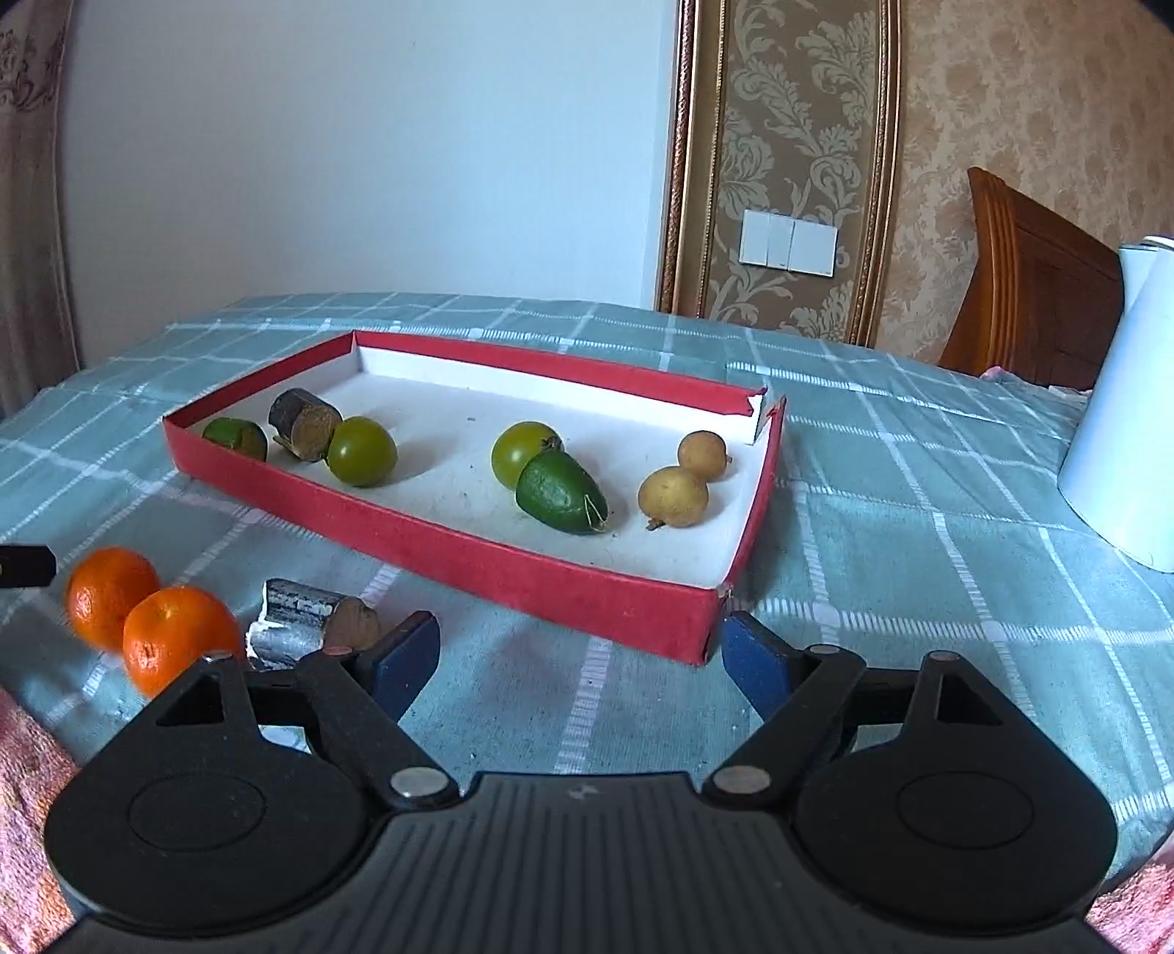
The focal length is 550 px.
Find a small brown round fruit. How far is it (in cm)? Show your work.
Position in the image: (674, 498)
Opposite edges: (637, 499), (708, 495)
Apparent size = sqrt((708 - 637)^2 + (499 - 495)^2) = 71 px
True size: about 3.1 cm
Distance from the camera = focal length * true size / apparent size = 550 * 3.1 / 71 = 24.0 cm
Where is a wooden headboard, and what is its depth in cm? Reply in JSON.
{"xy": [1025, 319], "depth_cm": 76.8}
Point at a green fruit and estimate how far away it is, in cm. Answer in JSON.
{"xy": [360, 455], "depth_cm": 24.4}
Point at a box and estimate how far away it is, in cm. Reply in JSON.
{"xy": [654, 591], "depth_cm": 16.4}
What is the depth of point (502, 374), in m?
0.358
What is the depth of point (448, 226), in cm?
80.5
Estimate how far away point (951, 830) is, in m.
0.040
